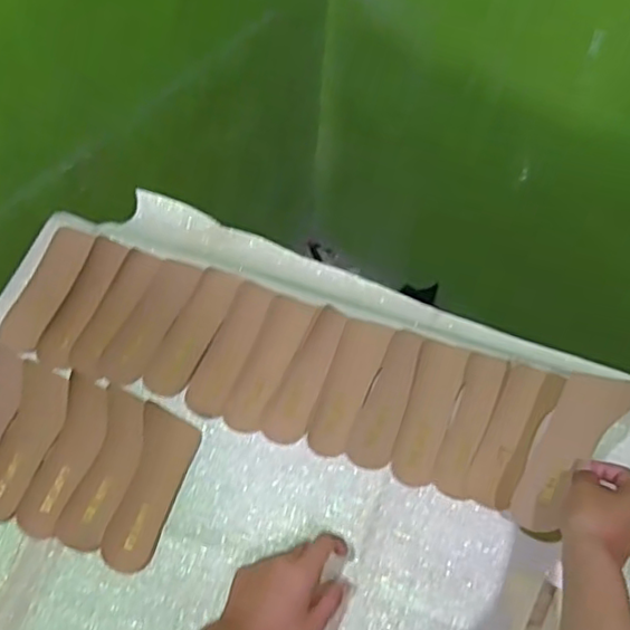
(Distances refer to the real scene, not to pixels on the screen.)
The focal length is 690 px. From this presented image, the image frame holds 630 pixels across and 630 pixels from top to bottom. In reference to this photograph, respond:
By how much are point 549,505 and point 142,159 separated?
2.443 feet

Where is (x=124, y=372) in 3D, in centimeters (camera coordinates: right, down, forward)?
(-18.3, 5.7, 65.1)

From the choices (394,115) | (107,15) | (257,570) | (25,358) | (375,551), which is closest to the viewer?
(257,570)

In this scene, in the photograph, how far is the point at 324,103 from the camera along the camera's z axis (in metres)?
1.337

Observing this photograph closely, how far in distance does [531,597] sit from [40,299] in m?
0.526

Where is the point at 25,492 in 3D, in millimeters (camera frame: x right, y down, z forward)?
(-260, 158, 583)

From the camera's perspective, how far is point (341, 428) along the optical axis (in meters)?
0.639

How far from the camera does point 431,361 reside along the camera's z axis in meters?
0.677

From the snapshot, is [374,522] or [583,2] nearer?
[374,522]

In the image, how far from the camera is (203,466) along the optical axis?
0.608m

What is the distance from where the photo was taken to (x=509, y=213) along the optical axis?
1.272 metres

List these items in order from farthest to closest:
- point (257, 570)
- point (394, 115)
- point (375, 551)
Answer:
point (394, 115) → point (375, 551) → point (257, 570)

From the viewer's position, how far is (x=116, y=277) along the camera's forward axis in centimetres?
69.4

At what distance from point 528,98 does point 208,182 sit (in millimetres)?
501

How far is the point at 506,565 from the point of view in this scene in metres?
0.571

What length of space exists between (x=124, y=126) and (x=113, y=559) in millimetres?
627

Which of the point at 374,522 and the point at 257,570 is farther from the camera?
the point at 374,522

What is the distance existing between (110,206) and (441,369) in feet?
1.915

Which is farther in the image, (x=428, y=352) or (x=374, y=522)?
(x=428, y=352)

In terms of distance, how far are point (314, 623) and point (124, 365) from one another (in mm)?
304

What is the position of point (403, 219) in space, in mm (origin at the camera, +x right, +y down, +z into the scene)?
(174, -179, 1446)

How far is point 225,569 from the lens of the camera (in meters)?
0.561

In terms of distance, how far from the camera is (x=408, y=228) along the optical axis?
145.3 cm
